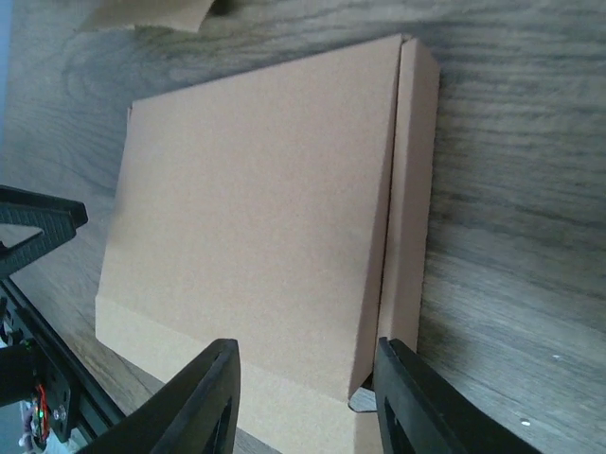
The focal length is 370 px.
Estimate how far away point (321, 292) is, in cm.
13.7
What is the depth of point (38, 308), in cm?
44.9
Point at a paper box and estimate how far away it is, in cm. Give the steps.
Location: (270, 222)
Endpoints: (247, 430), (279, 65)
Span in pixels = sqrt((279 - 247)^2 + (430 - 65)^2) = 366 px
Physical span ≈ 15.8 cm
Distance = focal length * physical span / span in pixels = 370 * 15.8 / 366 = 16.0 cm
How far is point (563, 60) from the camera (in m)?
0.129
